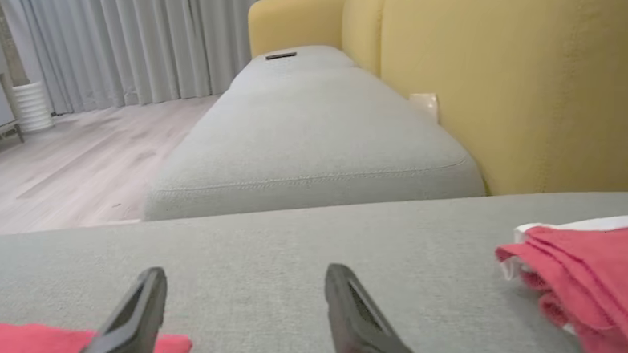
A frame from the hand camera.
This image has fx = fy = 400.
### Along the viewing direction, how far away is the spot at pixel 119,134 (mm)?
2606

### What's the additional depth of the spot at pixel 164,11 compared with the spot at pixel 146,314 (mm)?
3426

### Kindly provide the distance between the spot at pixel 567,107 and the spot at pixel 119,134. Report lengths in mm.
2622

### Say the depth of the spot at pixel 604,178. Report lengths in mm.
579

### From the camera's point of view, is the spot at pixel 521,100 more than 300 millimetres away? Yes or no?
Yes

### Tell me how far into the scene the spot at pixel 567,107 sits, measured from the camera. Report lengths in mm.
558

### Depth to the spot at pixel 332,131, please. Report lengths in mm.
740

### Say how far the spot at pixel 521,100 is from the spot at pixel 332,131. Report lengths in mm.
279

